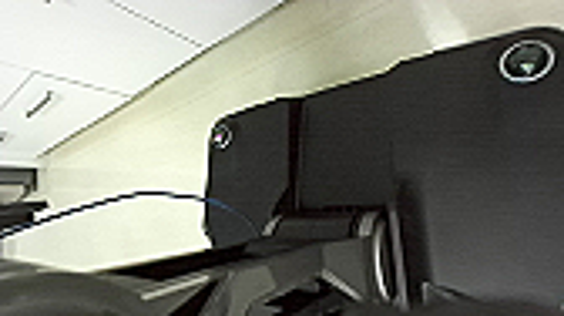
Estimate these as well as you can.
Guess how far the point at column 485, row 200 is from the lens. About 38.9 cm.
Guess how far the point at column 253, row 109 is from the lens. About 65.9 cm.
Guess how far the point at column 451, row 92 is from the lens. About 42.9 cm.
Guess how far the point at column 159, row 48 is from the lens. About 100.0 cm.
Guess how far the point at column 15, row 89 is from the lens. About 112.6 cm.
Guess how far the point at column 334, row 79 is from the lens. About 84.4 cm.
